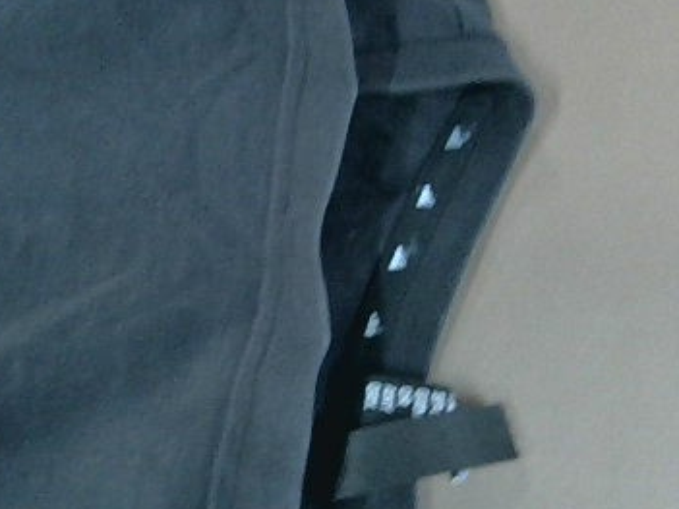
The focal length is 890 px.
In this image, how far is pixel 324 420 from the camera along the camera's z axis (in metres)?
0.25

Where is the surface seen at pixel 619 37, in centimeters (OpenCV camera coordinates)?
(8.7, -6.8, 29.2)

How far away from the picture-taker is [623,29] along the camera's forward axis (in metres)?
0.29

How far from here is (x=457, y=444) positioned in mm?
250

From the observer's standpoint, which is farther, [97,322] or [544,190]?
[544,190]

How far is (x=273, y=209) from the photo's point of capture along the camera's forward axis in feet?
0.86

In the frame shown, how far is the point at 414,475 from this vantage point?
0.808ft

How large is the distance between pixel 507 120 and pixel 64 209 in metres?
0.14

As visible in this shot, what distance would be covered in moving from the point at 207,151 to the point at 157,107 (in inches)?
0.84

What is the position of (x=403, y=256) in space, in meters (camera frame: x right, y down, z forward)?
(0.018, 0.001, 0.265)

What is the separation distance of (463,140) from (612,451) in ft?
0.32

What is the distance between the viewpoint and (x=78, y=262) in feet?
0.84

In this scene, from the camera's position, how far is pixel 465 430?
25.1 centimetres

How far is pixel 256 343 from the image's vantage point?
0.817 ft

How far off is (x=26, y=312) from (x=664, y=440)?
0.598ft

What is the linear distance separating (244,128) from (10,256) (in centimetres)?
8.0

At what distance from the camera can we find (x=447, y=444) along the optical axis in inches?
9.84

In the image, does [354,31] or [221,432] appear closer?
[221,432]

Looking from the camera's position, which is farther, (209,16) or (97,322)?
(209,16)

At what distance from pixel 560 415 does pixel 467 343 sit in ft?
0.10

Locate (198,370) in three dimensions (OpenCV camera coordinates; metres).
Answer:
(-0.040, 0.033, 0.248)
